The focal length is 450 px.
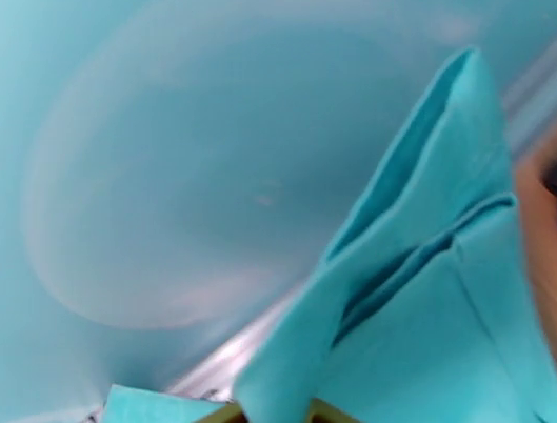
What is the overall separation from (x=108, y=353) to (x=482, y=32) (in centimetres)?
36.3

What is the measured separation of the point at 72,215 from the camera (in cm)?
19.4

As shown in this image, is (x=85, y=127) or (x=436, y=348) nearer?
(x=85, y=127)

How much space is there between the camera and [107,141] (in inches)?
6.96

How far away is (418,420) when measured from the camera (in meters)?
0.27

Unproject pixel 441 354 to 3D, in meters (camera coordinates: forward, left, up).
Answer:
(0.272, -0.109, -0.096)

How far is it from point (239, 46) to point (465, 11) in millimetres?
164

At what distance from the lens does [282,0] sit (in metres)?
0.17

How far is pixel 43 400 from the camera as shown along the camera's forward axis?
30.4cm

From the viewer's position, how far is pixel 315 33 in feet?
0.65

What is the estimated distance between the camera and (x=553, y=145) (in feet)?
0.96

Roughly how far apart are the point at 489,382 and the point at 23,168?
30.3cm

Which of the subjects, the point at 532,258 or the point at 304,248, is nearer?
the point at 532,258

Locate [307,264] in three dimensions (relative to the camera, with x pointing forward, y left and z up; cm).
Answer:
(38.4, -2.5, -4.6)

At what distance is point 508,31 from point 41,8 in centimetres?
32.2

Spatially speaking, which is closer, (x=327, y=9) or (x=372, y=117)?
(x=327, y=9)

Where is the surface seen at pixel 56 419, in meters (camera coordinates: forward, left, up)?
(0.343, 0.210, -0.198)

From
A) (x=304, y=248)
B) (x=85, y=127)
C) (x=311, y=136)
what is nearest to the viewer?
(x=85, y=127)

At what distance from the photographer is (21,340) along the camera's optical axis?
0.23 m

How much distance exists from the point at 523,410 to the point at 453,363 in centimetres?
6.9

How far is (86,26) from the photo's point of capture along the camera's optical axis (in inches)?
5.29

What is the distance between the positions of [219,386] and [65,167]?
0.871 ft

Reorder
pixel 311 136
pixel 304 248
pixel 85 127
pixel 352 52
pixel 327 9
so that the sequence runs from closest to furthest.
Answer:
pixel 85 127 < pixel 327 9 < pixel 352 52 < pixel 311 136 < pixel 304 248
